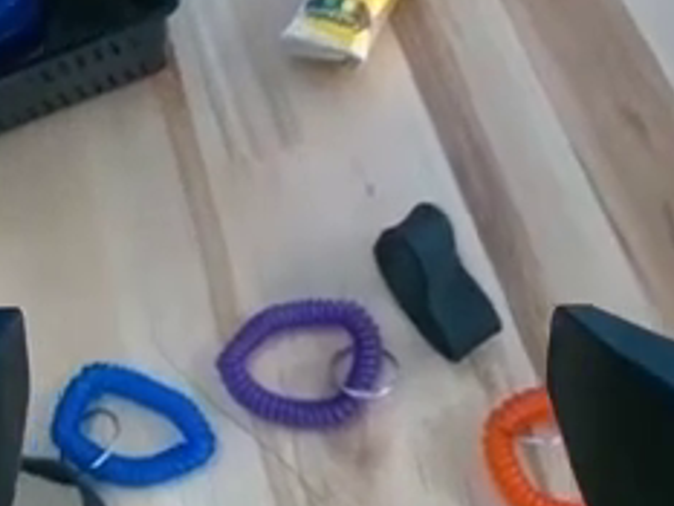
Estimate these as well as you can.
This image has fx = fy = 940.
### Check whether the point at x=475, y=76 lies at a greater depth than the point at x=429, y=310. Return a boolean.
True

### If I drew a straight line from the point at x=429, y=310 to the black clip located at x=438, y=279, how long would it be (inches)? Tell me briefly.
About 0.4 inches, straight-line.

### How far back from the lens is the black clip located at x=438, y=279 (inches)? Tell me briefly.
12.3 inches.

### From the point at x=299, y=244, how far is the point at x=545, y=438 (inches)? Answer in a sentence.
My estimate is 4.2 inches.

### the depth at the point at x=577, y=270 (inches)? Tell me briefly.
Maybe 13.4 inches.

